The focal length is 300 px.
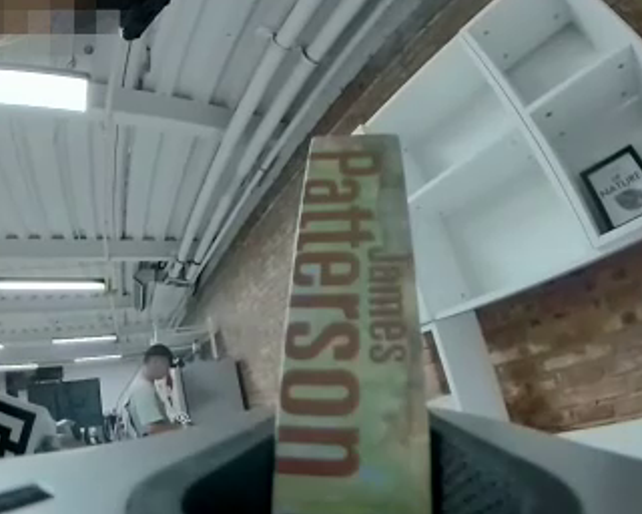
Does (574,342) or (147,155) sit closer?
(574,342)

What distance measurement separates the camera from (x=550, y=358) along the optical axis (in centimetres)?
71.2

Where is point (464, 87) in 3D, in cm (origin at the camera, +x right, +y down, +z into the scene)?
(43.3, -52.6, 79.9)

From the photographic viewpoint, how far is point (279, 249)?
2.04 metres

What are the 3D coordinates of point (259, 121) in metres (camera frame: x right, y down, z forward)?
(-0.382, -0.825, 1.757)

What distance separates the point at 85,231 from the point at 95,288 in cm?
61.3

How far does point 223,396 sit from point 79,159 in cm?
219.3

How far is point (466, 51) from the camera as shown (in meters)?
0.64

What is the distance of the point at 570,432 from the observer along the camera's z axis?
0.62m

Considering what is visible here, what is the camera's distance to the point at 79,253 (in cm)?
265.7

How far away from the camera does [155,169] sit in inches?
86.45

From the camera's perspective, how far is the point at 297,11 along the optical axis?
103.1 centimetres

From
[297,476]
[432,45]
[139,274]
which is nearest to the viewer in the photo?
[297,476]

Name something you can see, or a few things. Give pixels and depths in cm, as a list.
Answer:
- book (348, 412): 8.4 cm

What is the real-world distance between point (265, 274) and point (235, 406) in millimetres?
1258

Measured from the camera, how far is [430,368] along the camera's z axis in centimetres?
105.8

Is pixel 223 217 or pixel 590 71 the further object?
pixel 223 217

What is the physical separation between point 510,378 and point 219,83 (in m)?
2.08
